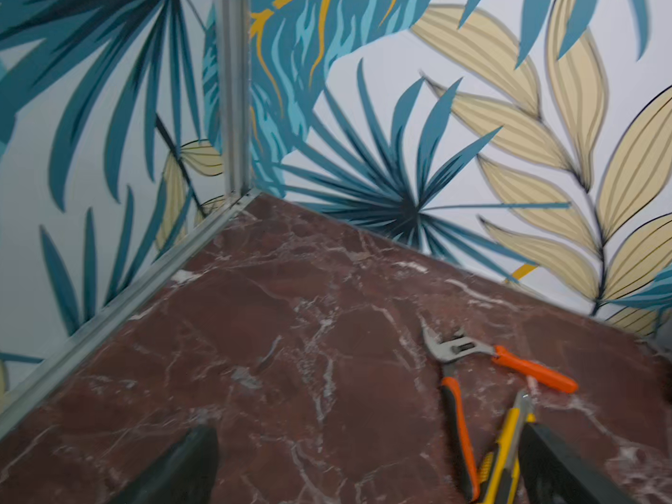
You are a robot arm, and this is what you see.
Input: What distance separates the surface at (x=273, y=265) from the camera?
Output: It's roughly 45.4 centimeters from the lens.
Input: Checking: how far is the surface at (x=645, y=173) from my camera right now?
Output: It's about 38.9 centimeters away.
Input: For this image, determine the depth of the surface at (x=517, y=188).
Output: Close to 45.3 centimeters.
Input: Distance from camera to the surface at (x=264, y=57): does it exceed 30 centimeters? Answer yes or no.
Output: Yes.
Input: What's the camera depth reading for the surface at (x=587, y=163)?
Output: 40.6 centimeters.
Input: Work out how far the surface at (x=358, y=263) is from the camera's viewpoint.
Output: Its depth is about 48.6 centimeters.
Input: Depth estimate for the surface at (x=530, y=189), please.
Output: 44.8 centimeters.
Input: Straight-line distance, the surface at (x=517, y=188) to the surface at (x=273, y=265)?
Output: My estimate is 37.2 centimeters.
